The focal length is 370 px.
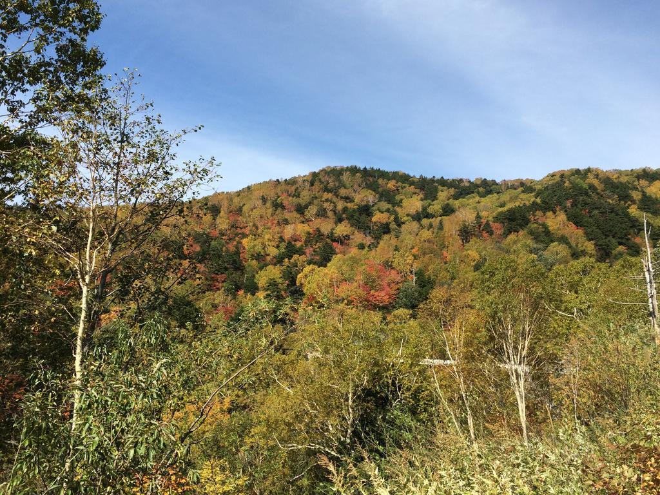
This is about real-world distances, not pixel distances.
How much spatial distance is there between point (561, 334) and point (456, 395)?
42.2 ft

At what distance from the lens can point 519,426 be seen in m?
12.8

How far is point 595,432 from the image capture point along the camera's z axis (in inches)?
256

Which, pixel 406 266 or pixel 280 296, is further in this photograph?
pixel 406 266

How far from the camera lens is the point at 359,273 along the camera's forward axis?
211 ft

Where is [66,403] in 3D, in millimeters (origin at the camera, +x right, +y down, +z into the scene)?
(-3566, 2112, 4973)

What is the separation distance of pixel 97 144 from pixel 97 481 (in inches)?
206

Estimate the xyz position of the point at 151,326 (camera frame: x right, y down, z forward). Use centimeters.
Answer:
(-246, 108, 505)

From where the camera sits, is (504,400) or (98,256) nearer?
(98,256)

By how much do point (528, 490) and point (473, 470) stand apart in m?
1.16

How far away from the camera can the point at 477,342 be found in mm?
20359

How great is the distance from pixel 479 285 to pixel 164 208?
3188cm

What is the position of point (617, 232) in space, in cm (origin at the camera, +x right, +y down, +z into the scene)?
(5506, -290, 7056)

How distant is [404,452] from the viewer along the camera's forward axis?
21.3 ft

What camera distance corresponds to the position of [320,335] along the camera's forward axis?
1808cm

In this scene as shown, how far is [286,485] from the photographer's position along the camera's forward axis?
54.2 ft

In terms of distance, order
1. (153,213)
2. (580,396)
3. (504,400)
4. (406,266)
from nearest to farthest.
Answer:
(153,213) → (580,396) → (504,400) → (406,266)

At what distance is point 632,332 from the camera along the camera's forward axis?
13.6 meters

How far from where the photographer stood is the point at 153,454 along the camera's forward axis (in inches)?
127

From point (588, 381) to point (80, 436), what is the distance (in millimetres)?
13798

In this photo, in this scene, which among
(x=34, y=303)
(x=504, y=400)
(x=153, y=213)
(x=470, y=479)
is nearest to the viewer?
(x=470, y=479)

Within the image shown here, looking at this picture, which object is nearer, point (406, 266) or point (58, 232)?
point (58, 232)

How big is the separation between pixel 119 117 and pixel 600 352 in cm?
1520
